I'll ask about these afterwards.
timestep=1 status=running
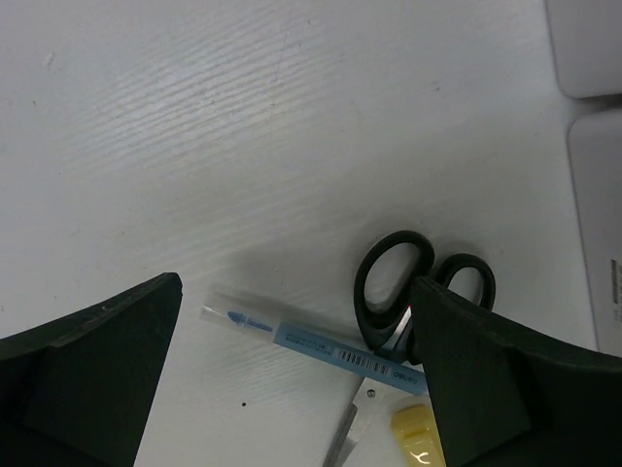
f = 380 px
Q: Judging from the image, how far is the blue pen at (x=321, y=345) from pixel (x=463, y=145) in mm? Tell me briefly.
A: Roughly 111mm.
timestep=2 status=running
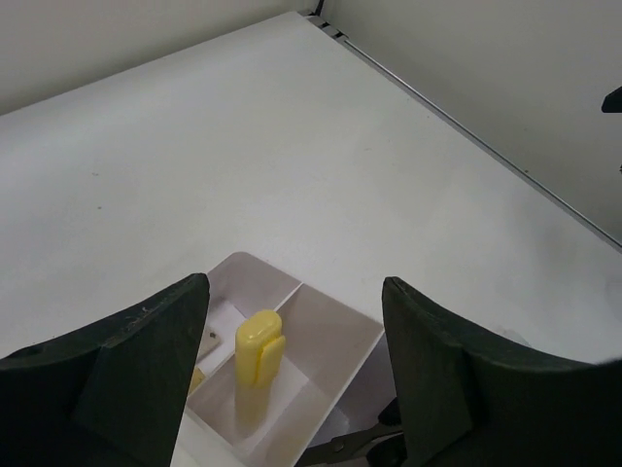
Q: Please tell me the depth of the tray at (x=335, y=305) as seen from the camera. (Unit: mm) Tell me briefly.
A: Roughly 216mm.
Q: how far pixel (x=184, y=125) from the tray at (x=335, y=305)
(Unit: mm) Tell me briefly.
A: 262mm
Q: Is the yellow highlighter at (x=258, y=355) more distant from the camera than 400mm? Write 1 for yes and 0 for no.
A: 0
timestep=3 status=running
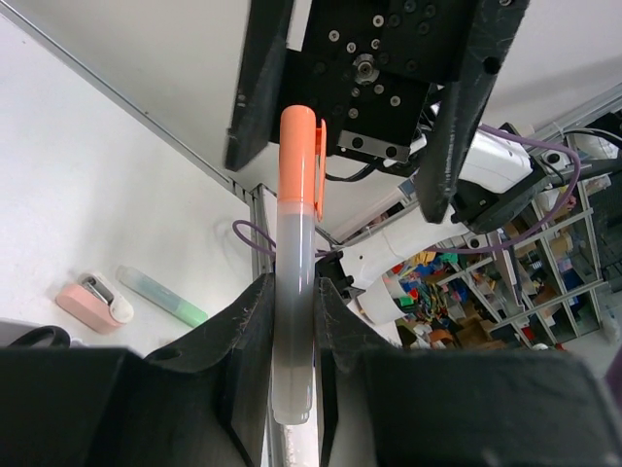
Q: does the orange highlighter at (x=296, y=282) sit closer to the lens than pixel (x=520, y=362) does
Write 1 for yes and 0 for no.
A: 0
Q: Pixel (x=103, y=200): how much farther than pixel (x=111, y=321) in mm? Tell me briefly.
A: I'd say 94mm.
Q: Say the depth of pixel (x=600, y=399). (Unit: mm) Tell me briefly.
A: The camera is 32mm from pixel (x=600, y=399).
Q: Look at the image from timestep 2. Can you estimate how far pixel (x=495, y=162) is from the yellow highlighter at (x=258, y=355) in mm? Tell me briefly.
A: Roughly 523mm in a straight line.
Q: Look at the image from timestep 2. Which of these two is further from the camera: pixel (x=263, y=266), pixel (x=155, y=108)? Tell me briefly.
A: Pixel (x=155, y=108), it's more distant.
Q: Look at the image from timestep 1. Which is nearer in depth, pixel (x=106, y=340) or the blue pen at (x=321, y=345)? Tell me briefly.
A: That would be pixel (x=106, y=340).
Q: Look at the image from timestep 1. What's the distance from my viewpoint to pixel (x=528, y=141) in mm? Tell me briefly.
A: Its depth is about 163mm.
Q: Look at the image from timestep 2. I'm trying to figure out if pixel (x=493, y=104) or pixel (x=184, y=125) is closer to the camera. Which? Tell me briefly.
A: Pixel (x=184, y=125) is closer to the camera.
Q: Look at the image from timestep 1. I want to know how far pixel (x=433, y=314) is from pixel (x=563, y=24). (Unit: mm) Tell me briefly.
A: It comes to 120mm.
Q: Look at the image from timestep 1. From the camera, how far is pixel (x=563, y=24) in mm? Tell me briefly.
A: Roughly 141mm.
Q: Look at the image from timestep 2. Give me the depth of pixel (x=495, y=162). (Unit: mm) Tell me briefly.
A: Depth: 564mm.
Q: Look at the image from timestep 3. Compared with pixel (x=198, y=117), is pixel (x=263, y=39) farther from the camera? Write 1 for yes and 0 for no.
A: 0
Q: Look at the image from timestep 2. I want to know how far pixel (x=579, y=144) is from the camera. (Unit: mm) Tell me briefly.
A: It's about 607mm away.
